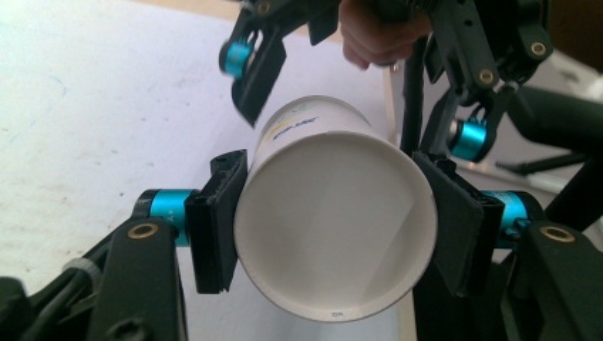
Q1. Quick sanity check: pixel (218,154) more than 20 cm out from the camera? (Y/N)
A1. Y

Q2. Work out how far pixel (187,49) is from pixel (161,94). Give it in cm.
A2. About 9.2 cm, straight-line.

Q3. Which has the larger depth value, pixel (379,297) or pixel (549,157)?
A3. Pixel (549,157).

Q4. Tell me the distance from the viewpoint to pixel (165,259). Give it in cm.
A4. 6.0 cm, roughly.

Q5. Tell me the distance from the viewpoint to pixel (187,49). Give it in cm.
A5. It's roughly 35.9 cm from the lens.

